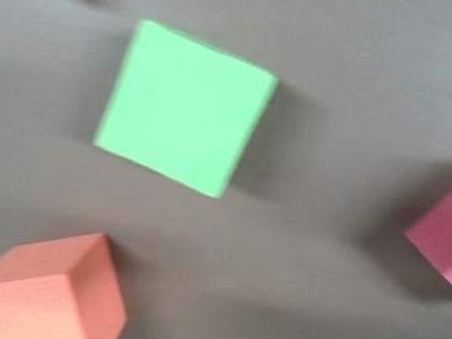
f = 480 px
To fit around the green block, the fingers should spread 6.2 cm.
